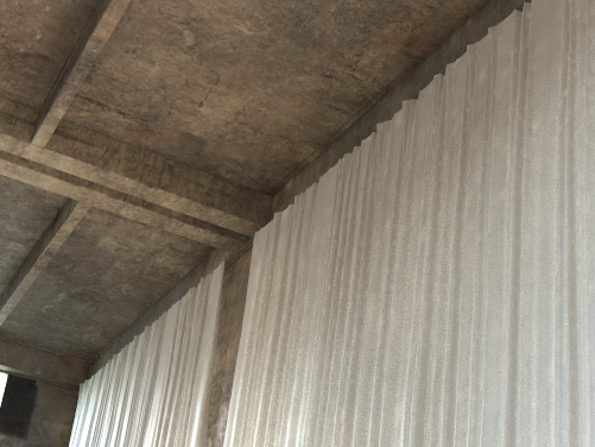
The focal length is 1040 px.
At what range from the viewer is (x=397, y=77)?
505 inches

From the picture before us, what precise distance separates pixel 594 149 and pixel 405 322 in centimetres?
278

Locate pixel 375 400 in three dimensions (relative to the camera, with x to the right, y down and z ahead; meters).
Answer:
(0.79, 1.77, 10.41)

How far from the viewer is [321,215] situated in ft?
43.6

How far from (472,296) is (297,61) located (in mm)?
4475

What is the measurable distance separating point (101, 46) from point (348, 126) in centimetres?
350

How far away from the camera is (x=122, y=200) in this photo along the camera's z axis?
49.9 feet

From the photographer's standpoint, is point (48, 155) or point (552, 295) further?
point (48, 155)

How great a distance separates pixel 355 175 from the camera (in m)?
12.7

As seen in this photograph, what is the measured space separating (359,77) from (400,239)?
8.86 feet

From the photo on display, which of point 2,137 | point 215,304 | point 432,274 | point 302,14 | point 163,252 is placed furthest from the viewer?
point 163,252

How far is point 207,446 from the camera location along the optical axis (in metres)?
14.8

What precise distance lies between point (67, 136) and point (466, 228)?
6.67m

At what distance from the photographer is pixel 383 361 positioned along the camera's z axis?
34.8 feet

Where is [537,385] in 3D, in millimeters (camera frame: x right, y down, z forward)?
(1886, 1279, 8205)

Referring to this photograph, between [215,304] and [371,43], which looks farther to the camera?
[215,304]

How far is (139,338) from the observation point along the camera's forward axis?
63.3 ft

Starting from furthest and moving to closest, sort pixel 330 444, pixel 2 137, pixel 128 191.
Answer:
pixel 128 191 > pixel 2 137 > pixel 330 444

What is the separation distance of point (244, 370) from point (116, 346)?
7952mm

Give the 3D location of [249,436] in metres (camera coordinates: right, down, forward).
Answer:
(-0.60, 2.70, 13.05)

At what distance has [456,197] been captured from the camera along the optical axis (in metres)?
10.3

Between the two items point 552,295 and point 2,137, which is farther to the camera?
point 2,137

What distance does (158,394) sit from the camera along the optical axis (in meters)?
17.1
